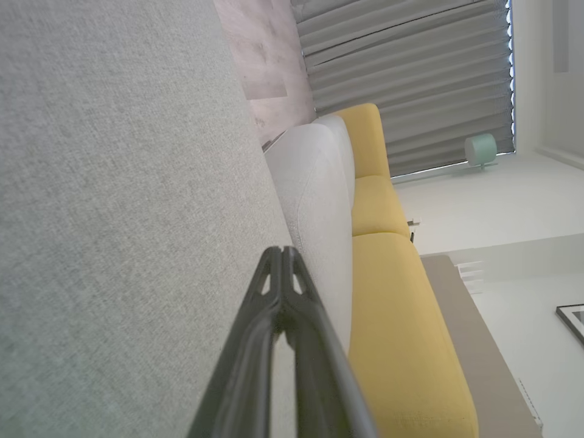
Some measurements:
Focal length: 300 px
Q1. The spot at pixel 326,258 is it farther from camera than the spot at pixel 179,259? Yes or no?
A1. Yes.

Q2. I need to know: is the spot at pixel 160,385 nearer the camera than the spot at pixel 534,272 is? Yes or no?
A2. Yes.

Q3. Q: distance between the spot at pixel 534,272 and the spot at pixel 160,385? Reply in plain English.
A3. Approximately 232.3 cm.

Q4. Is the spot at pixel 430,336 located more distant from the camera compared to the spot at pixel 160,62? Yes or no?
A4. Yes.

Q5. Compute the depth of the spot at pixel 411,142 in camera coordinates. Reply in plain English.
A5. 344.1 cm from the camera.

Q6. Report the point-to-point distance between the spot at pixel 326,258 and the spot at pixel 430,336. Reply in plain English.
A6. 53.0 cm

